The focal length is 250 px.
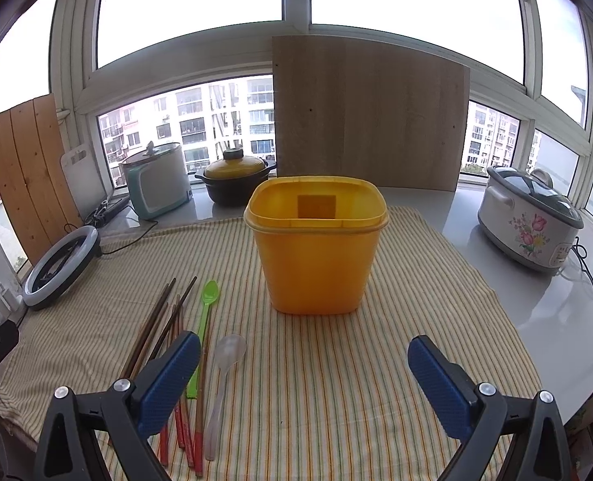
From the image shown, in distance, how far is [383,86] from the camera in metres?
0.510

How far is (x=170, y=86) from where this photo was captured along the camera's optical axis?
0.527 m

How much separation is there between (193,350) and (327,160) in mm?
592

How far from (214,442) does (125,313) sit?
23.4cm

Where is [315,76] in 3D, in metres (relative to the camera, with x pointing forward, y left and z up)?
(0.505, -0.042, 0.394)

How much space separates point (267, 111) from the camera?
645 millimetres

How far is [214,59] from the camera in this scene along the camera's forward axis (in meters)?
0.484

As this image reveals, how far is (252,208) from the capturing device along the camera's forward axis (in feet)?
0.841

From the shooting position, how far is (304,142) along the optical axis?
0.588m

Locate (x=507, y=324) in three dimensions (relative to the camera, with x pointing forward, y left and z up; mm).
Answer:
(252, -309, -115)

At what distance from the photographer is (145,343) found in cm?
25.4

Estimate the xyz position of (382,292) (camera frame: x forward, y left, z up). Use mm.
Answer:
(324, -118, -70)

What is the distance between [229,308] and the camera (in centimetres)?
30.8

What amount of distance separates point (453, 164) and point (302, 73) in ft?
1.622

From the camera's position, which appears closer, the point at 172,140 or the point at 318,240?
the point at 318,240

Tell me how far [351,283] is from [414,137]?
0.525m

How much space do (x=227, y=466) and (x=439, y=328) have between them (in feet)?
0.944

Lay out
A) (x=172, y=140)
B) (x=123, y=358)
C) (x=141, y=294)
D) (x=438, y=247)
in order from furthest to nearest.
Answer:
(x=172, y=140), (x=438, y=247), (x=141, y=294), (x=123, y=358)

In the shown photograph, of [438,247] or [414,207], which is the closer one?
[438,247]

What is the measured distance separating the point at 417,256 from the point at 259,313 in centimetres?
27.2

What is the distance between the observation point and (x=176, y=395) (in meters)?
0.073

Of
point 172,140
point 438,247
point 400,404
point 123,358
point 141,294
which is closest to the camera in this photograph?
point 400,404

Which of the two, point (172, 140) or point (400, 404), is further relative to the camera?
point (172, 140)
